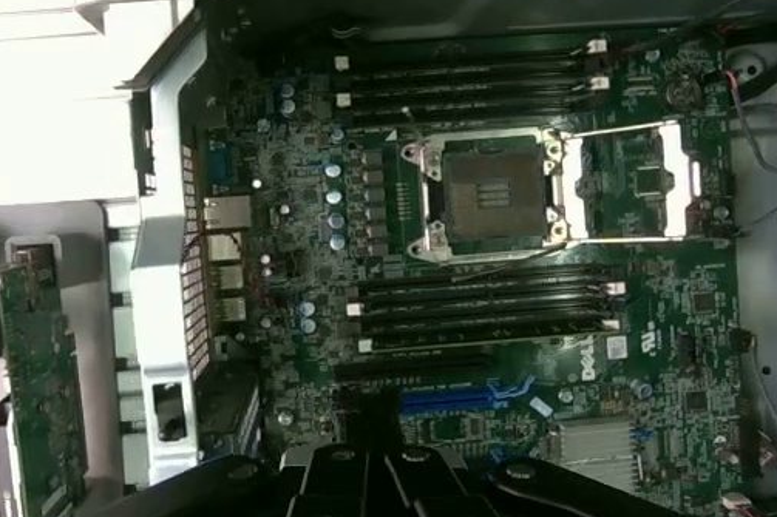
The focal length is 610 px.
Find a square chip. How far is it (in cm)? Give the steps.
Location: (495, 190)
Endpoints: (445, 197), (543, 191)
Size in the image = sqrt((543 - 445)**2 + (197 - 191)**2) = 98 px
True size ~ 5.8 cm
Depth = focal length * true size / size in the image = 610 * 5.8 / 98 = 36.1 cm
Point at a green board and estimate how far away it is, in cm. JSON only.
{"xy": [39, 341], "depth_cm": 31.0}
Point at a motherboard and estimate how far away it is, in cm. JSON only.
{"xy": [467, 236], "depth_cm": 35.0}
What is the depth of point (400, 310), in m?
0.351
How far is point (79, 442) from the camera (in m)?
0.345
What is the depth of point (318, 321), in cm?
35.3
